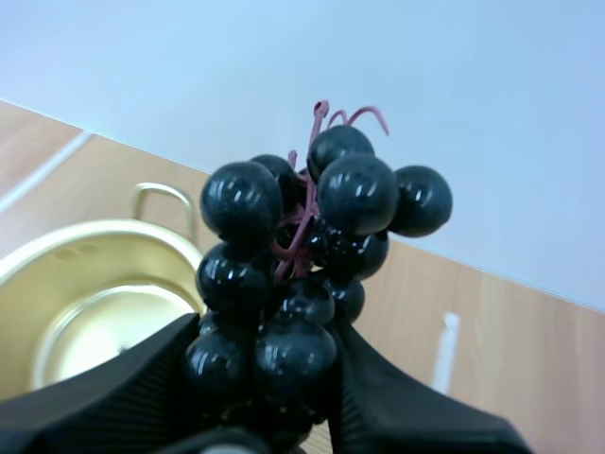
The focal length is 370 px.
How far away from the viewer does the spot at pixel (380, 279) sit? -> About 33.8 centimetres.
Depth-wise, which is further back, the pot at (47, 256) or the grapes at (302, 274)? -> The pot lies farther out.
How far back from the lens is the spot at pixel (285, 105)? -> The depth is 29.4 centimetres.
Let me know whether the spot at pixel (506, 179) is farther from the camera than 20 centimetres. (Y/N) -> Y.
How far is the grapes at (302, 274) away from the pot at (47, 256)? -> Roughly 23.6 centimetres in a straight line.
How much more distant than the spot at pixel (396, 397) is the spot at pixel (134, 329)? -> The spot at pixel (134, 329) sits 23.0 centimetres further back.
which of the spot at pixel (578, 254) and the spot at pixel (374, 222) does the camera see from farther away -> The spot at pixel (578, 254) is deeper.
How far is the spot at pixel (578, 254) away from the spot at pixel (506, 179)? -> I'd say 9.3 centimetres.
